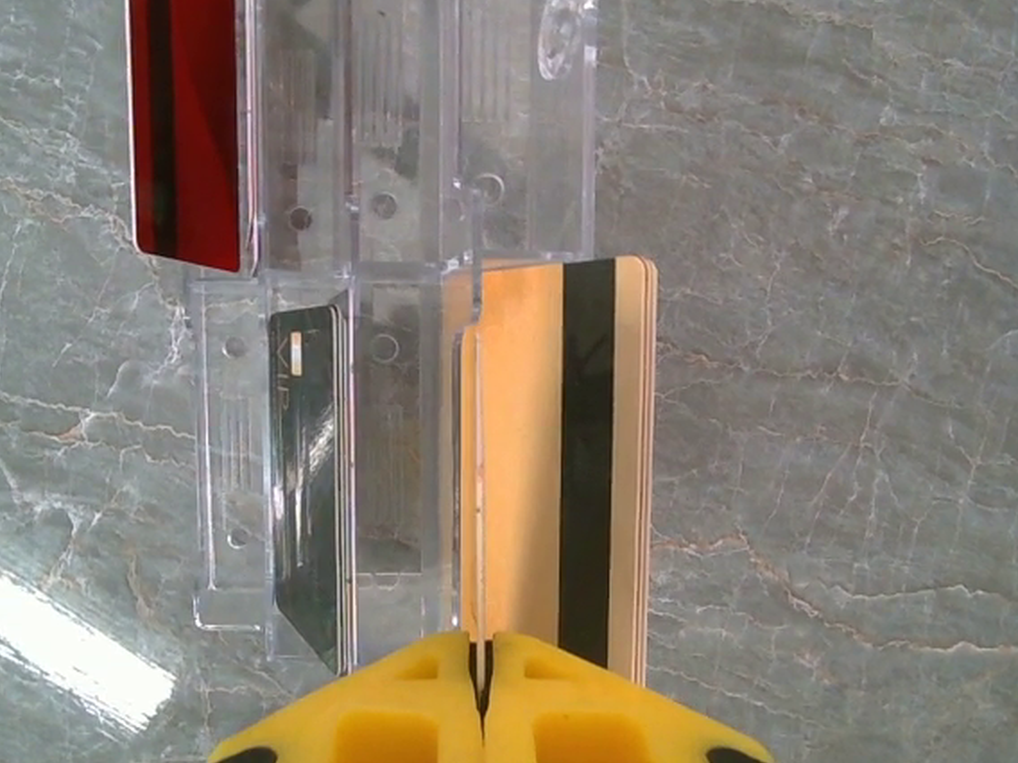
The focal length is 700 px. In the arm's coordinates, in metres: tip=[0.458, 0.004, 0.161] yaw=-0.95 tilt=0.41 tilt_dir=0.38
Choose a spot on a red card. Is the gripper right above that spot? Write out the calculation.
Red card: pixel (185, 126)
Where the gripper would land: (446, 492)
Error right in the picture ≈ -0.065 m
Error up in the picture ≈ 0.100 m
Picture right, in the arm's axes = (cos(yaw), sin(yaw)) = (cos(-0.95), sin(-0.95)) = (0.582, -0.813)
Picture up, in the arm's axes = (-sin(yaw), cos(yaw)) = (0.813, 0.582)
Move = error right × picture right + error up × picture up = -0.065 × (0.582, -0.813) + 0.100 × (0.813, 0.582) = (0.043, 0.111) m
New position = tip + move = (0.458, 0.004) + (0.043, 0.111) = (0.501, 0.115) m
Distance to move = √(0.043² + 0.111²) = 0.119 m
Lined up (within 0.02 m)? 0.119 ≥ 0.02, so no
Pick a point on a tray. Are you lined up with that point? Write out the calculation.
Tray: pixel (391, 197)
Where the gripper would land: (446, 492)
Error right in the picture ≈ -0.017 m
Error up in the picture ≈ 0.093 m
Picture right, in the arm's axes = (cos(yaw), sin(yaw)) = (cos(-0.95), sin(-0.95)) = (0.582, -0.813)
Picture up, in the arm's axes = (-sin(yaw), cos(yaw)) = (0.813, 0.582)
Move = error right × picture right + error up × picture up = -0.017 × (0.582, -0.813) + 0.093 × (0.813, 0.582) = (0.066, 0.068) m
New position = tip + move = (0.458, 0.004) + (0.066, 0.068) = (0.524, 0.072) m
Distance to move = √(0.066² + 0.068²) = 0.095 m
Lined up (within 0.02 m)? 0.095 ≥ 0.02, so no
